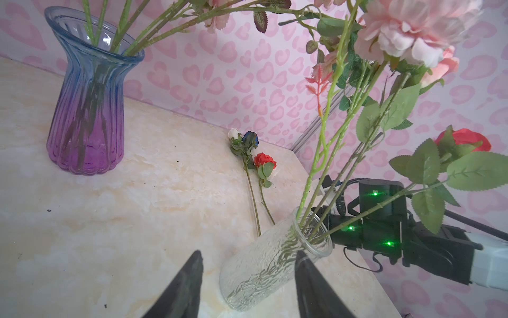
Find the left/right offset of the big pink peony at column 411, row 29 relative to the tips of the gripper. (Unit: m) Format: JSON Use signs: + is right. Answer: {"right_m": 0.124}
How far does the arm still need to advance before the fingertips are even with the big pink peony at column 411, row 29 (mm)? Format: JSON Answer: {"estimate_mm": 95}
